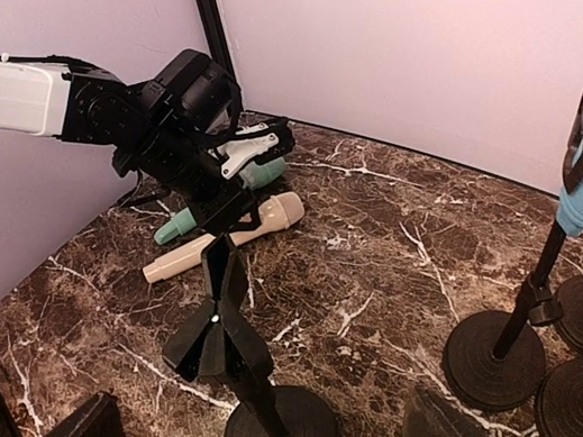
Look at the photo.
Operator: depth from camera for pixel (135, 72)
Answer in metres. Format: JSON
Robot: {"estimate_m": 0.655}
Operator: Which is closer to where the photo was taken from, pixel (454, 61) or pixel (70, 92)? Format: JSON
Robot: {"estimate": "pixel (70, 92)"}
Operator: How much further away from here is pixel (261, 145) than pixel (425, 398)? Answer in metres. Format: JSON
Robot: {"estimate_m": 0.339}
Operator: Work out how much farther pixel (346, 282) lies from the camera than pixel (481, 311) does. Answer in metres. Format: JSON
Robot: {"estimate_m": 0.075}
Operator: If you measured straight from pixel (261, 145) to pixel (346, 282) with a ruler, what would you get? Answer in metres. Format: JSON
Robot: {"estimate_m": 0.190}
